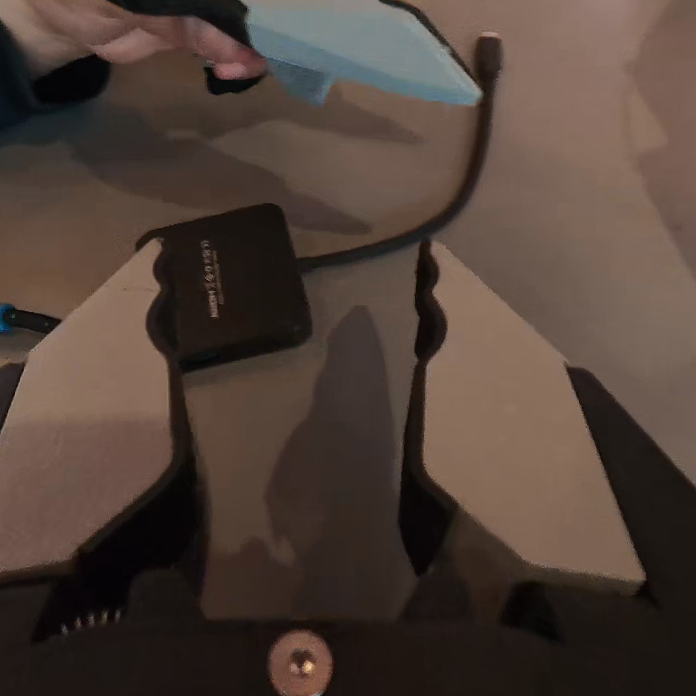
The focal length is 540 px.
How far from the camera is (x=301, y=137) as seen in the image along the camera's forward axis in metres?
0.245

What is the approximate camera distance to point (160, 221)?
0.225 metres

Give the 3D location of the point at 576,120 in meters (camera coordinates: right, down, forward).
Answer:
(0.099, -0.102, 0.241)

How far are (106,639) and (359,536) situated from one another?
0.390 ft

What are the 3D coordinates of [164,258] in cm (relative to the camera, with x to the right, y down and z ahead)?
(-4.2, -2.1, 11.7)

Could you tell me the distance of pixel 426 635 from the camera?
56 mm

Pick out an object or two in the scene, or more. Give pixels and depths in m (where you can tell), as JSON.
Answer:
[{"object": "thin cable", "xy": [470, 164]}, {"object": "grey-brown desk", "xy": [566, 340]}, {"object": "black switch", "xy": [246, 283], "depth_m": 0.193}]

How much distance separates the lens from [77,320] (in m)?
0.097

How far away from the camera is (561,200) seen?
0.724ft

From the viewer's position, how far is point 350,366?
191 millimetres

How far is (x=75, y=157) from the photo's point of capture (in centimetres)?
24.6

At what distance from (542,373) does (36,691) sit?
8.0cm

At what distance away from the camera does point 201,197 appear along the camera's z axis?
0.230 metres
